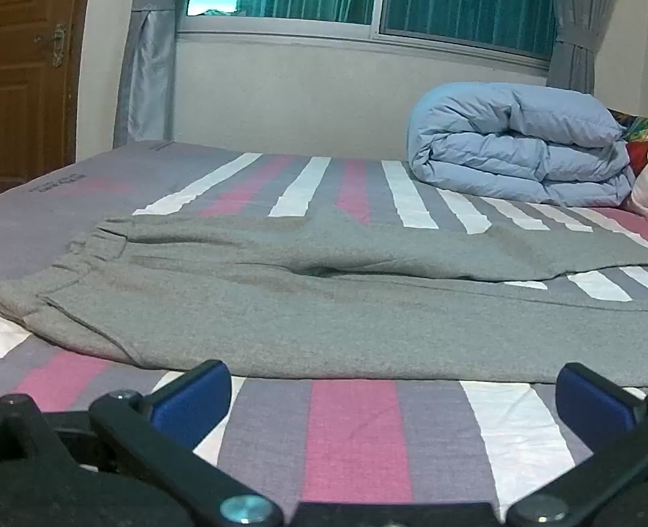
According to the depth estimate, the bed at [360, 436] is 27.5 centimetres from the camera.
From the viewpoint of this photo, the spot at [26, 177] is 187.6 centimetres away.
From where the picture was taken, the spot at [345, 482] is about 24.0 centimetres away.
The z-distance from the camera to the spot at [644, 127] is 102.3 centimetres.
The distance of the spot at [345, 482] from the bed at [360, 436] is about 3.9 centimetres.
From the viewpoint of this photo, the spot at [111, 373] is 32.1 centimetres away.
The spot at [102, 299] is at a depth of 42.7 centimetres.
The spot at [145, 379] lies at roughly 31.6 centimetres from the camera.
